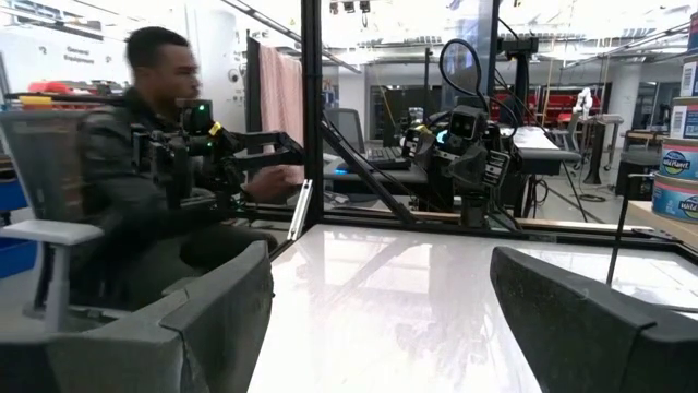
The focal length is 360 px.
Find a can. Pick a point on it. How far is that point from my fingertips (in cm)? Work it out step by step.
Where the fingertips would meet: pixel (388, 259), depth ≈ 10.9 cm
Can: pixel (674, 194), depth ≈ 37.6 cm
Forward = object depth - fingertip depth = 37.6 - 10.9 = 26.7 cm
Right of the fingertips ≈ 33.2 cm
Down from the fingertips ≈ -2.3 cm
Distance = √(forward² + right² + down²) = √(26.7² + 33.2² + (-2.3)²) = 42.7 cm
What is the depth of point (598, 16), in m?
3.968
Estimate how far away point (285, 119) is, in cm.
382.0
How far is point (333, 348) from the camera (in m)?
0.398
